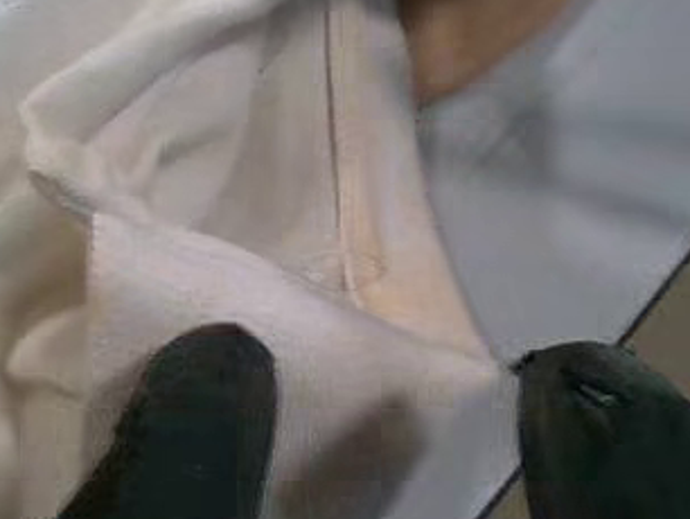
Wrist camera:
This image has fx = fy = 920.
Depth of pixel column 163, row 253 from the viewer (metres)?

The camera is 0.113 metres from pixel column 163, row 253.

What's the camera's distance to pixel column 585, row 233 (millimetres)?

I'd estimate 173 millimetres.

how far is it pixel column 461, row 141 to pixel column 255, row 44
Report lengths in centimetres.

~4.5 centimetres

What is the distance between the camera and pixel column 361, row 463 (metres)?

I'd estimate 0.126 metres.

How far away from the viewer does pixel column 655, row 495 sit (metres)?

Roughly 0.071 metres.

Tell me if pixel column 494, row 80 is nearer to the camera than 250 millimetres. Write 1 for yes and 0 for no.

1

